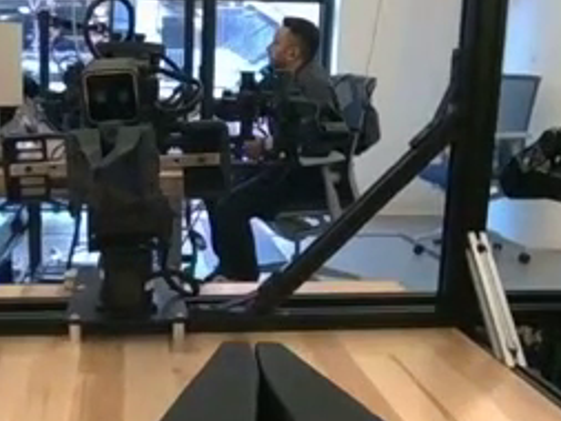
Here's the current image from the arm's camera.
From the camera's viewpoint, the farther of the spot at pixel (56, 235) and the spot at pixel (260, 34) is the spot at pixel (260, 34).
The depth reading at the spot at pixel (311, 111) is 2.90m.
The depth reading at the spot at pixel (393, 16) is 4.33m.
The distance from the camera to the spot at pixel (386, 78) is 4.37m.
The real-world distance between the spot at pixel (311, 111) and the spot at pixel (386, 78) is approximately 1.60m.
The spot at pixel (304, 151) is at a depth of 2.99m.
